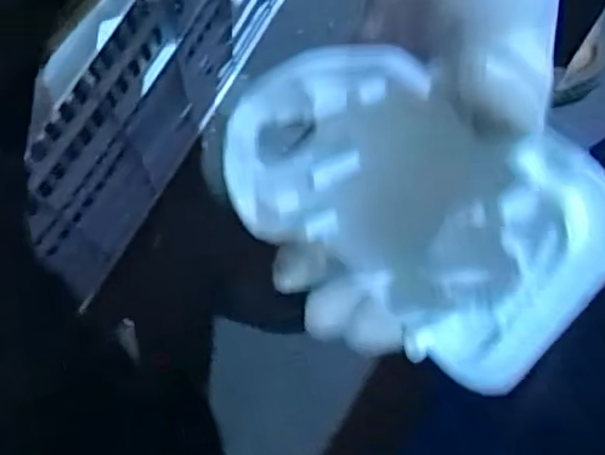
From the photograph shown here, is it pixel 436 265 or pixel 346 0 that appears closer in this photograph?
pixel 436 265

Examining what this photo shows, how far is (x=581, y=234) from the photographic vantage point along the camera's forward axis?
18.0cm

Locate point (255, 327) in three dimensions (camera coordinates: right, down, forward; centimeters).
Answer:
(-5.0, 10.5, 75.0)

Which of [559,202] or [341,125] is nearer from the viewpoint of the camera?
[559,202]

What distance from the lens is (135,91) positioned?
0.54m

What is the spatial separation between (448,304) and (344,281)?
43 mm

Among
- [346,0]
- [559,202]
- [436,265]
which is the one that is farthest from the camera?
[346,0]

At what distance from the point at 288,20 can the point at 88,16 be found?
35.9 cm

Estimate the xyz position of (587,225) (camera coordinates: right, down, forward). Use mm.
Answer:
(72, -1, 180)

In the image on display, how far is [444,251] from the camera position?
0.701 ft

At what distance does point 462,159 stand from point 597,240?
1.62 inches

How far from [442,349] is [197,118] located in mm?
542

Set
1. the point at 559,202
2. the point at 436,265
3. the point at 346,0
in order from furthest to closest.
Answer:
the point at 346,0 → the point at 436,265 → the point at 559,202

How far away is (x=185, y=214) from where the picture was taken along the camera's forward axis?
2.439 feet

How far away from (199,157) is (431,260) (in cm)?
56.0

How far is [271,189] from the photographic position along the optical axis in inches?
9.11

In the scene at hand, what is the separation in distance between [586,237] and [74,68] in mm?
363

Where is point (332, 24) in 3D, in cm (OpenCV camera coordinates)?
(3.1, -21.0, 71.1)

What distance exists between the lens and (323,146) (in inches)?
9.01

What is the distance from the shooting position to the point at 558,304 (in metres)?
0.19

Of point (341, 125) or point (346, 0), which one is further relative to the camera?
point (346, 0)

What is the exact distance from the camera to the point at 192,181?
748 millimetres

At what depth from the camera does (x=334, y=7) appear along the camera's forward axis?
0.71 meters
